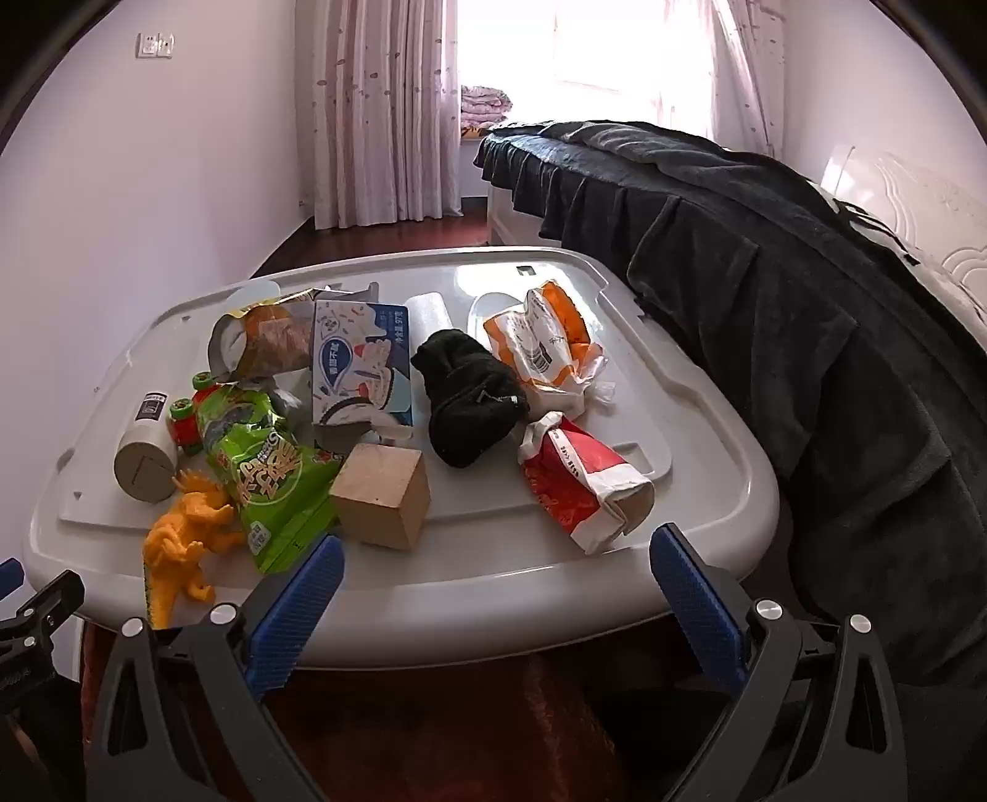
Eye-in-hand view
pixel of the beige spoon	Not in view.
the dark bed cover seen at 772,297 camera range	8.8 inches.
